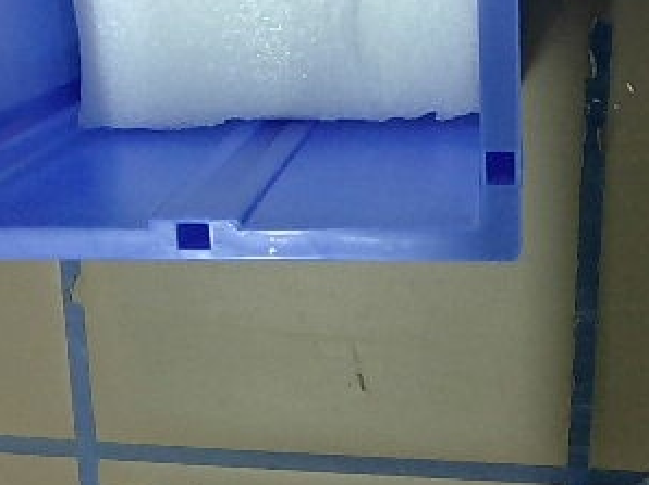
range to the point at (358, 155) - 15 inches
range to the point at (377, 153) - 15 inches
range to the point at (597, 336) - 18 inches
